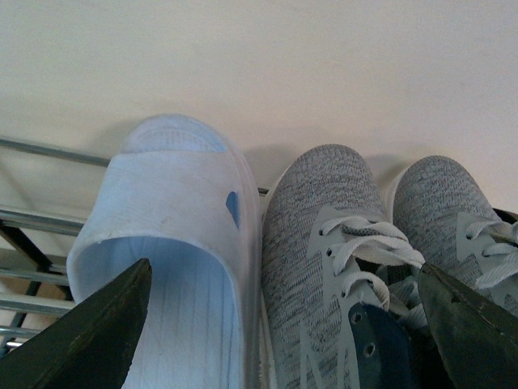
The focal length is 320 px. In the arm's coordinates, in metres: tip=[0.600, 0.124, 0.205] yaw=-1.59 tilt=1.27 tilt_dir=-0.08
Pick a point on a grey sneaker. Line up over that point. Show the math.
Grey sneaker: at (448, 220)
Spot straight below the gripper: (243, 350)
Offset right in the image: about 0.127 m
Offset up in the image: about 0.079 m
Image right, in the arm's axes = (cos(yaw), sin(yaw)) = (cos(-1.59), sin(-1.59)) = (-0.019, -1.000)
Image up, in the arm's axes = (-sin(yaw), cos(yaw)) = (1.000, -0.019)
Move = offset right * image right + offset up * image up = 0.127 * (-0.019, -1.000) + 0.079 * (1.000, -0.019) = (0.077, -0.129) m
Goal = tip + move = (0.600, 0.124) + (0.077, -0.129) = (0.677, -0.005) m
Distance to move = sqrt(0.077^2 + (-0.129)^2) = 0.150 m
Lined up before moving (within 0.02 m)? 0.150 >= 0.02, so no
